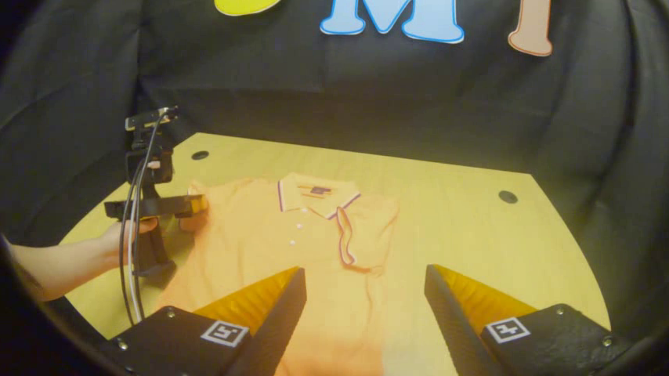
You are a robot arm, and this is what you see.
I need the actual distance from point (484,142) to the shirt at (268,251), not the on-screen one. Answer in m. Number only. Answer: 0.615
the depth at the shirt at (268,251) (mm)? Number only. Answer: 393
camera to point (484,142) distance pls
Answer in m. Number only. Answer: 0.592
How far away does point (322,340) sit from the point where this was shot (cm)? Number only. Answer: 27.0
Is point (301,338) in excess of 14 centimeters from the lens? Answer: yes
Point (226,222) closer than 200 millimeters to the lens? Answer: no
